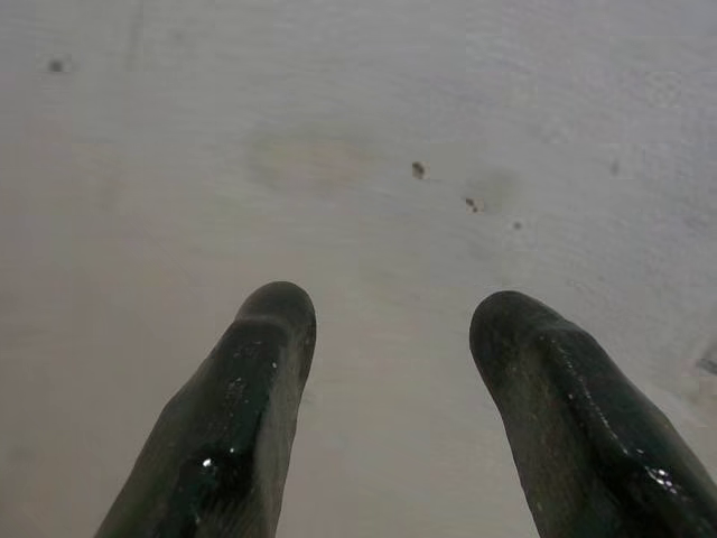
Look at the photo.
> Tell me how far into the scene the point at (365, 135) sits, measured from the camera.
251mm
> Hey, which is nearer the camera, the point at (506, 86) or the point at (207, 270)?
the point at (506, 86)
> Quick one: depth of the point at (139, 182)?
305mm
> Estimate the distance between the camera and the point at (215, 250).
308mm
> Of the point at (651, 342) and the point at (584, 356), which is a longer way from the camera?
the point at (651, 342)
